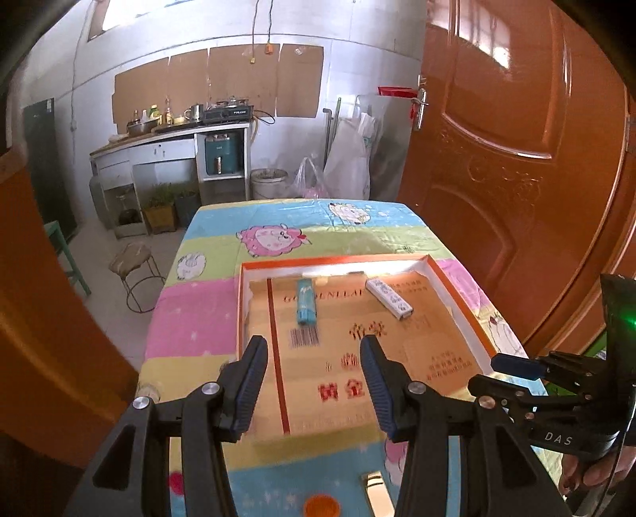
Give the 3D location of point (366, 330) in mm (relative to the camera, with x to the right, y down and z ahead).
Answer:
(62, 64, 287)

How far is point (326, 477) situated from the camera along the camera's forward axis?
163mm

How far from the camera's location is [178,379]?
8.55 inches

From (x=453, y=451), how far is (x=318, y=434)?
14.7cm

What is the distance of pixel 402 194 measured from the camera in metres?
1.023

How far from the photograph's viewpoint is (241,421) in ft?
0.226

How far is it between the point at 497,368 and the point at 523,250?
49.6cm

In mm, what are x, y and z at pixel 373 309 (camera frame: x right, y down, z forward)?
(76, 41, 316)

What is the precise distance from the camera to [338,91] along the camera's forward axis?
5.094ft

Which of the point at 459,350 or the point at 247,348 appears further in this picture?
the point at 459,350

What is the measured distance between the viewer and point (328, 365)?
9.88 inches

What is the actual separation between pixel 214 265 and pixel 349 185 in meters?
1.177

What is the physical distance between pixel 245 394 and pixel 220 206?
1.767ft

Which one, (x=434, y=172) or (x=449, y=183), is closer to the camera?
(x=449, y=183)

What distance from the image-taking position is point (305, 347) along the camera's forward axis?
0.866 feet

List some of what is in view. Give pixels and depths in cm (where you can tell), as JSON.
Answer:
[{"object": "blue lighter", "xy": [306, 302], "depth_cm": 30.0}, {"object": "tray", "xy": [437, 351], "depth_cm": 27.2}, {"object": "printed label", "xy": [388, 298], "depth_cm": 31.6}, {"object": "orange disc", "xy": [322, 506]}, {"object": "brown door", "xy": [516, 158]}, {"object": "striped cloth", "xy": [207, 302], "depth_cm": 30.6}]

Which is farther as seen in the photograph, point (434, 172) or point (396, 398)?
point (434, 172)

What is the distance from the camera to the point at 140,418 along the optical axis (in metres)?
0.054
